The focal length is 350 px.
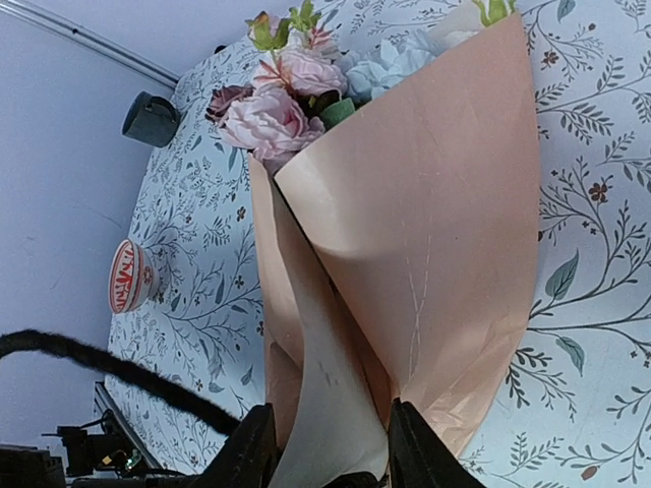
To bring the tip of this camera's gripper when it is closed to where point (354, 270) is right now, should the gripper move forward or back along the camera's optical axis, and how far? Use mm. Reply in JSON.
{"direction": "forward", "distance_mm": 26}

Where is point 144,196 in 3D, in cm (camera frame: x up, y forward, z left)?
(9.0, 61.5, 35.9)

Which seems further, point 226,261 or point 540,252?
point 226,261

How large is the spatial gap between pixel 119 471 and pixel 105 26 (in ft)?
2.813

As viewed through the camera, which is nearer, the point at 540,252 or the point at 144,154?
the point at 540,252

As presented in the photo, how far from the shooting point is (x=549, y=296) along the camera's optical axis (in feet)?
0.585

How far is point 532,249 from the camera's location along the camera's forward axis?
7.00 inches

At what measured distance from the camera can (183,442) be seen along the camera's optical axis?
369 millimetres

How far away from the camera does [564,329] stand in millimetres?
168

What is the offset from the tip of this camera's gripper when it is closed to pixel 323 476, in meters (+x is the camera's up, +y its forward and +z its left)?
(-0.028, 0.007, 0.003)

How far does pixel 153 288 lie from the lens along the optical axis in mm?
470

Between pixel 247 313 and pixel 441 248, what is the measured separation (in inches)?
9.99

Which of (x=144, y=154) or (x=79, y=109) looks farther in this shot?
(x=144, y=154)

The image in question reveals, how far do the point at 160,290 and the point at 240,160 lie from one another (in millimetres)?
236

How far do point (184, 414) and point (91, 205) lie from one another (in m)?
0.505

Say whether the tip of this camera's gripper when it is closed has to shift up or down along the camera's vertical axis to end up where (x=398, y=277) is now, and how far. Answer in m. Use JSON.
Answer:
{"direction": "up", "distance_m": 0.040}

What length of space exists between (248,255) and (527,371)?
0.282 metres

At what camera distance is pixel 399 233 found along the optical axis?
12.0 cm

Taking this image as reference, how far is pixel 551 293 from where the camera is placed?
17.8 centimetres

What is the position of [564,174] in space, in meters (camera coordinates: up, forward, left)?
(0.044, 0.186, -0.153)

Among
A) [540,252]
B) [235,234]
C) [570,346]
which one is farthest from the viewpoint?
[235,234]

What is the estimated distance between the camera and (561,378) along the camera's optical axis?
0.161 metres

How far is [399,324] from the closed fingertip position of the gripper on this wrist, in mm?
49

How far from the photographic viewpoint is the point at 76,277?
23.88 inches

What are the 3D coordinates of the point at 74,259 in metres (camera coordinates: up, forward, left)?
(-0.037, 0.602, 0.537)

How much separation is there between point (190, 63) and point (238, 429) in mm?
780

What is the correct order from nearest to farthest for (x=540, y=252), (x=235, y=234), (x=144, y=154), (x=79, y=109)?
(x=540, y=252) → (x=235, y=234) → (x=79, y=109) → (x=144, y=154)
